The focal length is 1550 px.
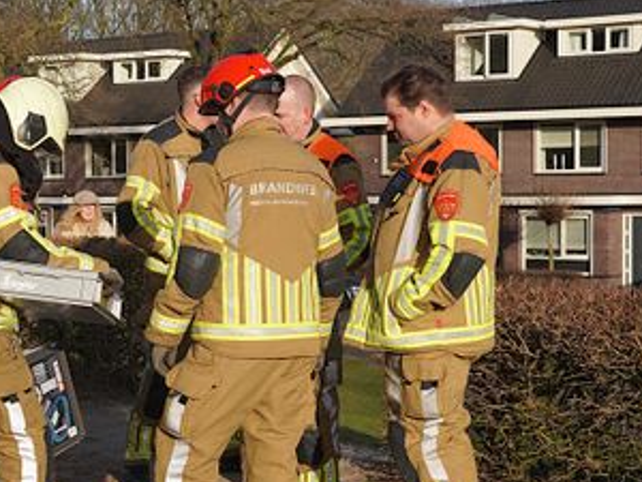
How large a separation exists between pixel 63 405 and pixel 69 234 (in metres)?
2.16

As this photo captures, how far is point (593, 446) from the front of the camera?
7.54 metres

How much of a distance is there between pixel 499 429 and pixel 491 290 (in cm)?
152

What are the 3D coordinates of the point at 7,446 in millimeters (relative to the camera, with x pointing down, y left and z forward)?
(822, 1250, 6096)

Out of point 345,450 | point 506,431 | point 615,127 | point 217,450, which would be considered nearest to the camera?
point 217,450

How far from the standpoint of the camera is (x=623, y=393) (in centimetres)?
739

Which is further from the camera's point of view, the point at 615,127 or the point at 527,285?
the point at 615,127

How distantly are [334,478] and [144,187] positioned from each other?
66.6 inches

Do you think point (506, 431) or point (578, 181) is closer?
point (506, 431)

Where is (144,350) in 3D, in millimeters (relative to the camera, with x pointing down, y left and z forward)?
(835, 1348, 11776)

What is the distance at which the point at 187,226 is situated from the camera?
5.84 meters

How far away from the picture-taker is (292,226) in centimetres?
593

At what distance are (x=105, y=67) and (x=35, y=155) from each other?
46.1 metres

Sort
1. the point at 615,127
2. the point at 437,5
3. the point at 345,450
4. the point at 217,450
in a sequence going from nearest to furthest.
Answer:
1. the point at 217,450
2. the point at 345,450
3. the point at 437,5
4. the point at 615,127

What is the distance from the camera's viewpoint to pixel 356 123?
1773 inches

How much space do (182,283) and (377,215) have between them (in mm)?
1385

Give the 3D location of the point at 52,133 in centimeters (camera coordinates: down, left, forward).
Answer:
(-44, 110, 631)

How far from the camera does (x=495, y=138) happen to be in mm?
44585

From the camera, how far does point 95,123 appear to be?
48776 millimetres

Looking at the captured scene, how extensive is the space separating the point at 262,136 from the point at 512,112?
125 feet

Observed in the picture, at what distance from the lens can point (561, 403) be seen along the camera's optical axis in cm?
773

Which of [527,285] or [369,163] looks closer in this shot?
[527,285]

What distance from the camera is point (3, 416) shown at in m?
6.11
